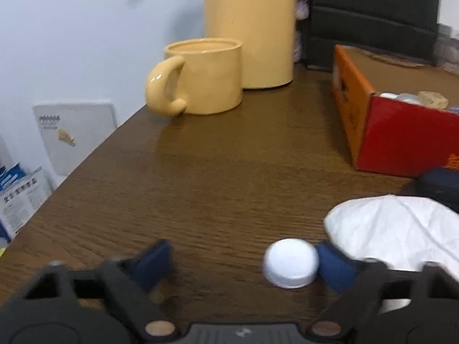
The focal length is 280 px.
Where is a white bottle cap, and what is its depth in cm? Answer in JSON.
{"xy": [291, 268], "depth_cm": 14.3}
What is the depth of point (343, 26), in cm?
46.0
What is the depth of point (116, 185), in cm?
22.2
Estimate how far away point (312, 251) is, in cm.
14.6
